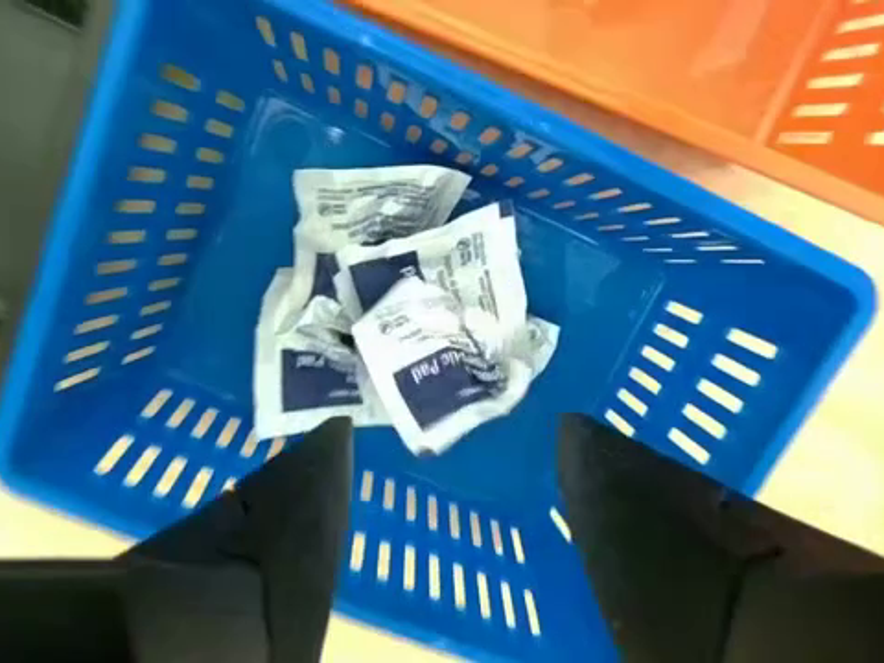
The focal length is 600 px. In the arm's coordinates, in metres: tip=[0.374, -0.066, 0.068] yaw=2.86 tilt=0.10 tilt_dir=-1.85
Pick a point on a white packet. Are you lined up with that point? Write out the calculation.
White packet: pixel (452, 378)
Spot straight below the gripper: (440, 374)
Gap right in the image ≈ 0.003 m
Gap up in the image ≈ -0.001 m
Image right, in the arm's axes = (cos(yaw), sin(yaw)) = (cos(2.86), sin(2.86)) = (-0.961, 0.278)
Image up, in the arm's axes = (-sin(yaw), cos(yaw)) = (-0.278, -0.961)
Move = gap right × image right + gap up × image up = 0.003 × (-0.961, 0.278) + (-0.001) × (-0.278, -0.961) = (-0.003, 0.002) m
Goal = tip + move = (0.374, -0.066) + (-0.003, 0.002) = (0.371, -0.064) m
Distance to move = √((-0.003)² + 0.002²) = 0.004 m
Lined up (within 0.02 m)? 0.004 < 0.02, so yes
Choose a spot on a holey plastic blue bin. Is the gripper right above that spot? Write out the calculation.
Holey plastic blue bin: pixel (709, 312)
Spot straight below the gripper: (440, 374)
Gap right in the image ≈ 0.069 m
Gap up in the image ≈ 0.014 m
Image right, in the arm's axes = (cos(yaw), sin(yaw)) = (cos(2.86), sin(2.86)) = (-0.961, 0.278)
Image up, in the arm's axes = (-sin(yaw), cos(yaw)) = (-0.278, -0.961)
Move = gap right × image right + gap up × image up = 0.069 × (-0.961, 0.278) + 0.014 × (-0.278, -0.961) = (-0.070, 0.006) m
Goal = tip + move = (0.374, -0.066) + (-0.070, 0.006) = (0.304, -0.060) m
Distance to move = √((-0.070)² + 0.006²) = 0.070 m
Lined up (within 0.02 m)? 0.070 ≥ 0.02, so no
